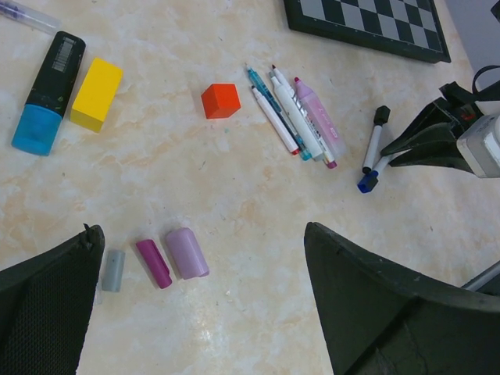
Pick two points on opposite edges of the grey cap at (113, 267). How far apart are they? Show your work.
Physical size ≈ 2.9 cm
Endpoints: (110, 290), (116, 250)
Apparent size = √((116 - 110)² + (290 - 250)²) = 40 px
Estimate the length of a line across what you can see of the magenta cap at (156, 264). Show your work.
Physical size ≈ 4.1 cm
Endpoints: (143, 240), (168, 285)
Apparent size = √((168 - 143)² + (285 - 240)²) = 51 px
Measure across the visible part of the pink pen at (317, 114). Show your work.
Physical size ≈ 10.1 cm
Endpoints: (296, 77), (340, 155)
Apparent size = √((340 - 296)² + (155 - 77)²) = 90 px
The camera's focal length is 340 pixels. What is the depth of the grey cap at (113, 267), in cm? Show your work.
Depth = focal length × physical size / apparent size = 340 × 2.9 / 40 = 24.6 cm
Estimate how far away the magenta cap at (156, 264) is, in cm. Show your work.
Depth = focal length × physical size / apparent size = 340 × 4.1 / 51 = 27.3 cm
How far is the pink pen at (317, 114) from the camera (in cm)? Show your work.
Depth = focal length × physical size / apparent size = 340 × 10.1 / 90 = 38.2 cm
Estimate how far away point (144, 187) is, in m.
0.286
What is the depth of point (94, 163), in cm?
27.2
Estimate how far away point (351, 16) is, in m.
0.438
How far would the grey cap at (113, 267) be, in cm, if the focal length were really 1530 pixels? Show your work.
Depth = focal length × physical size / apparent size = 1530 × 2.9 / 40 = 110.9 cm
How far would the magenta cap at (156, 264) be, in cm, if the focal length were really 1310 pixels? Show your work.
Depth = focal length × physical size / apparent size = 1310 × 4.1 / 51 = 105.3 cm
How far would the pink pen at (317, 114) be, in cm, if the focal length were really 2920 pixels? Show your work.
Depth = focal length × physical size / apparent size = 2920 × 10.1 / 90 = 327.7 cm
